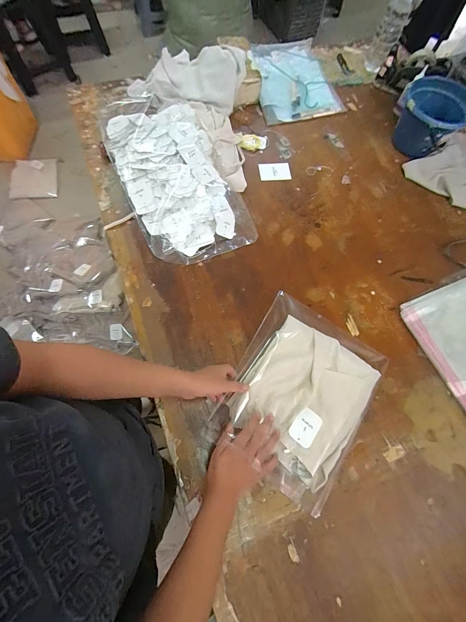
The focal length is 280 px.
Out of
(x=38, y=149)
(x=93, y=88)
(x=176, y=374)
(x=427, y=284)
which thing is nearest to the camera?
(x=176, y=374)

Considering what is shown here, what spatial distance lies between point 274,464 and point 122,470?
283mm

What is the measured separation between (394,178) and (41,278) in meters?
1.45

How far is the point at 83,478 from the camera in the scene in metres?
0.28

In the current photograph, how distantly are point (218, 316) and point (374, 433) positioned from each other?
423 mm

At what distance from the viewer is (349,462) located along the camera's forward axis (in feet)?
1.90

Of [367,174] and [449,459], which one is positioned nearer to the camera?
[449,459]

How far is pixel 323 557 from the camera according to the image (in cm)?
51.9

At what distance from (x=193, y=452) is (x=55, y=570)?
1.223ft

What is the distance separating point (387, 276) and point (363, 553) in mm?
600

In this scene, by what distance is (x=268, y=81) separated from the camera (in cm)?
90.3

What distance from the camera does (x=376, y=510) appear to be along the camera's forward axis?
54.8cm

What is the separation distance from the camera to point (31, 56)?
1848 millimetres

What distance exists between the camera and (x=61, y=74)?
1710 mm

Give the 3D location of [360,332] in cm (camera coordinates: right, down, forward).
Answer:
(30.7, 5.2, 67.7)

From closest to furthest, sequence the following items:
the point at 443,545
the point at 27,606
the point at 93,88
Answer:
the point at 27,606 → the point at 443,545 → the point at 93,88

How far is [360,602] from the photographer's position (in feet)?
1.63

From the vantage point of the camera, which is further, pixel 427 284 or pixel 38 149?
pixel 38 149

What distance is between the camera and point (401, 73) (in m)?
0.90

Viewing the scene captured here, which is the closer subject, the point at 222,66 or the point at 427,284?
the point at 427,284

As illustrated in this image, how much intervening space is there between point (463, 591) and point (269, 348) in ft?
1.83

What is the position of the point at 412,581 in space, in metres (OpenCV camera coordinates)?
(0.327, 0.494, 0.513)

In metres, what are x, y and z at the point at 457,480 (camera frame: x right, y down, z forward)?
(0.456, 0.344, 0.570)
